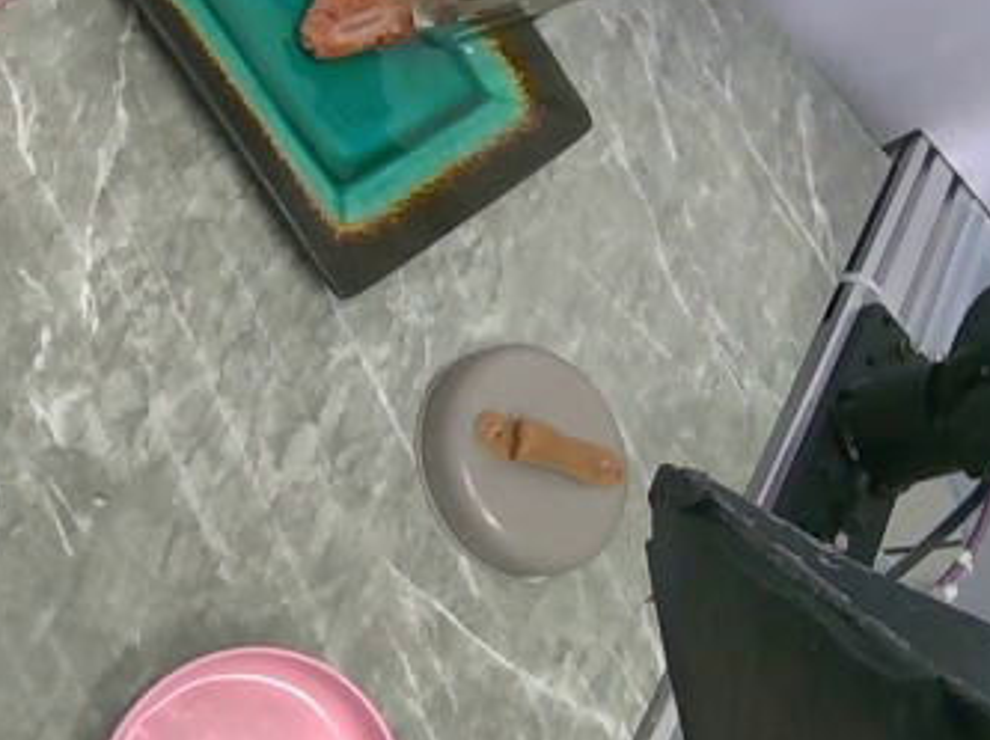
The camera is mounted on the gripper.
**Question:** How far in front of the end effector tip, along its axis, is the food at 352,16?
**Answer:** 38.6 cm along the approach axis.

